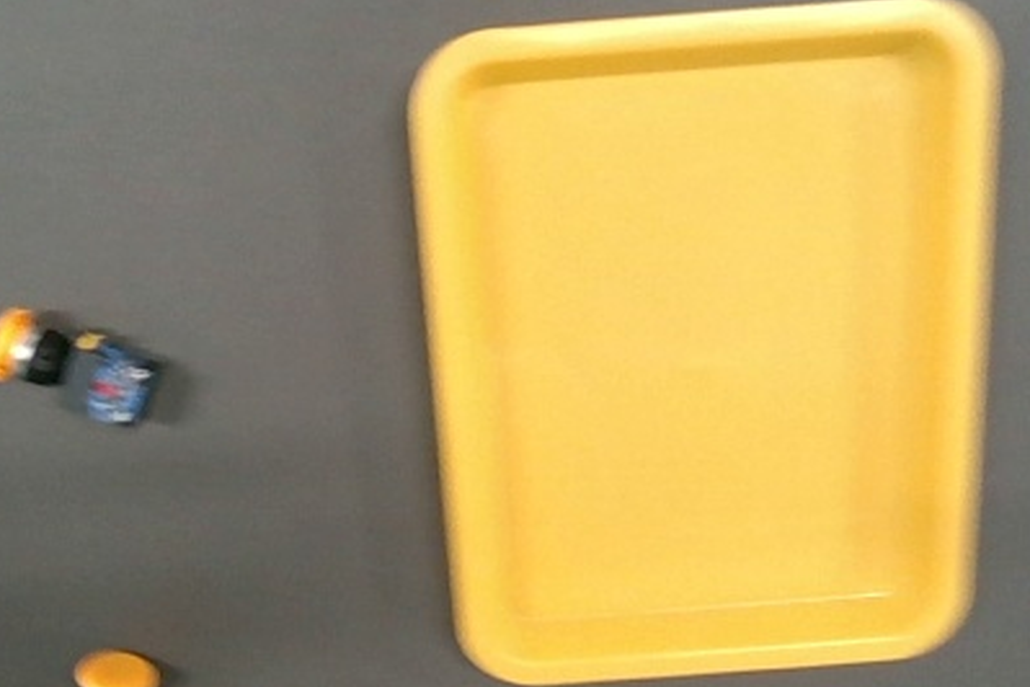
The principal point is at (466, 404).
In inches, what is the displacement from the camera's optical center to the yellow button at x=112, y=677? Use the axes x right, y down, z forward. [-7.8, 6.0, 21.9]
